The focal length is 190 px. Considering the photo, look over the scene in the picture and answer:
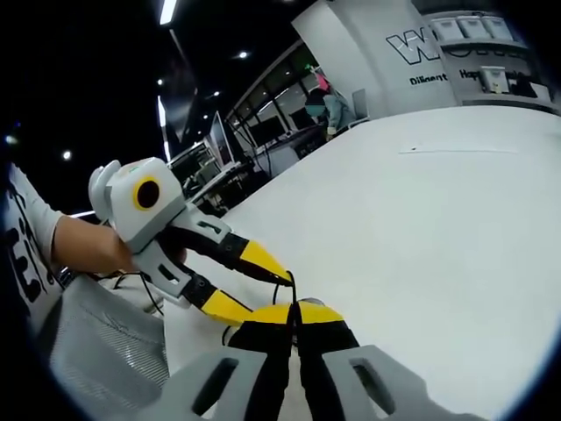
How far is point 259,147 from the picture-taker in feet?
8.193

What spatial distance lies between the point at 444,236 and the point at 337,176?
11.39 inches

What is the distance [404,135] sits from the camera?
430 millimetres

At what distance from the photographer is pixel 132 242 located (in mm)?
108

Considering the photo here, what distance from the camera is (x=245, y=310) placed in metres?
0.116

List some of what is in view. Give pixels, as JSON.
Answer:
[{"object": "ring", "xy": [294, 295]}]

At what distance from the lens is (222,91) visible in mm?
3247

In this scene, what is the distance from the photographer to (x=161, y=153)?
3568mm

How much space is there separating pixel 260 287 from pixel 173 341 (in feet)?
0.547

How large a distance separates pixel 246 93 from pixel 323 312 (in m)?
4.728

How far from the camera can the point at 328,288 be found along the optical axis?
6.66 inches

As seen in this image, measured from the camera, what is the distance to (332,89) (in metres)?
1.891

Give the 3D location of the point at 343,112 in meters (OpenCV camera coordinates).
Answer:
(0.576, -1.103, 1.716)

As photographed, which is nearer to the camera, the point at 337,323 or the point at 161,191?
the point at 337,323

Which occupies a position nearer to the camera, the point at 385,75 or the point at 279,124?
the point at 385,75

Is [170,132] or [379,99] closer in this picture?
[379,99]

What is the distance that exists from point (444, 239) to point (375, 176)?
20.4 cm

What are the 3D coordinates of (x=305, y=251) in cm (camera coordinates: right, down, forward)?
(2.1, 4.7, 23.9)
